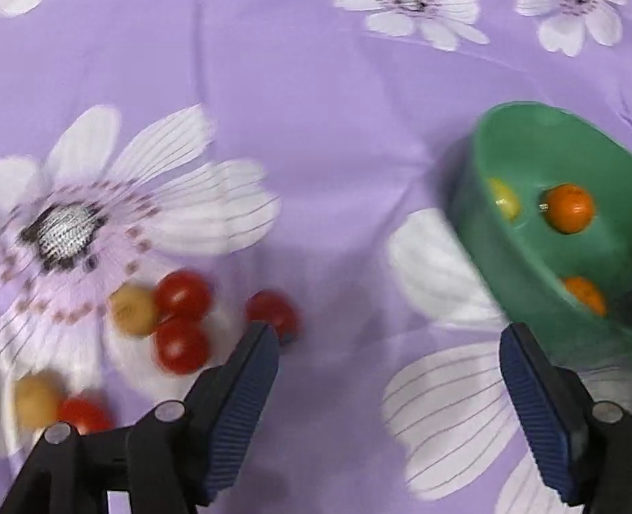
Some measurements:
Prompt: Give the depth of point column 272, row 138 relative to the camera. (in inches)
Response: 11.3 inches

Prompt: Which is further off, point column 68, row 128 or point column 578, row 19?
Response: Point column 578, row 19

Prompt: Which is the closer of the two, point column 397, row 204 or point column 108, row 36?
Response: Point column 397, row 204

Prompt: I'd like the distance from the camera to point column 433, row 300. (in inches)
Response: 8.8 inches

